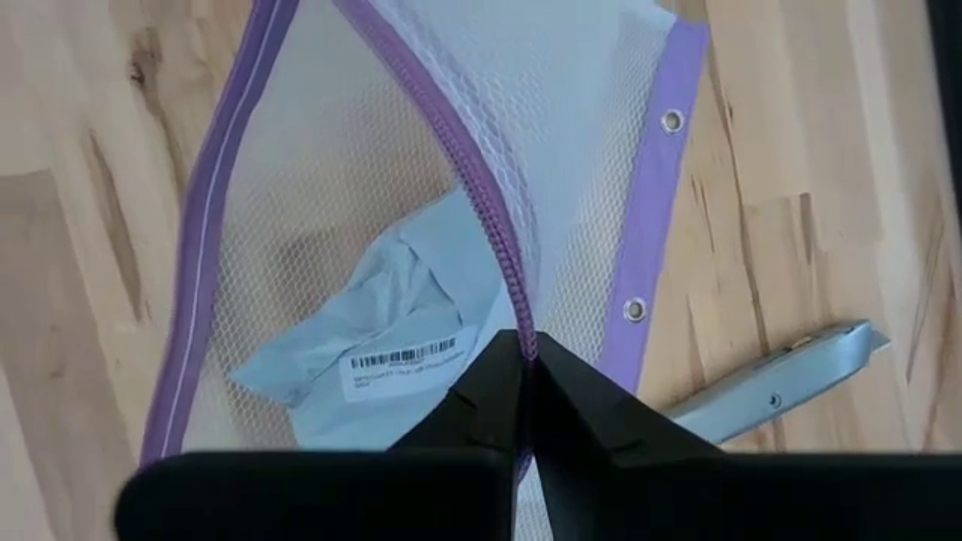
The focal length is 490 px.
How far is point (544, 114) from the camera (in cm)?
25.2
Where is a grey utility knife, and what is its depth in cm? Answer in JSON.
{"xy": [789, 376], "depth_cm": 27.0}
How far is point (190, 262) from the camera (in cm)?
23.9
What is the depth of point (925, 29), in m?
0.296
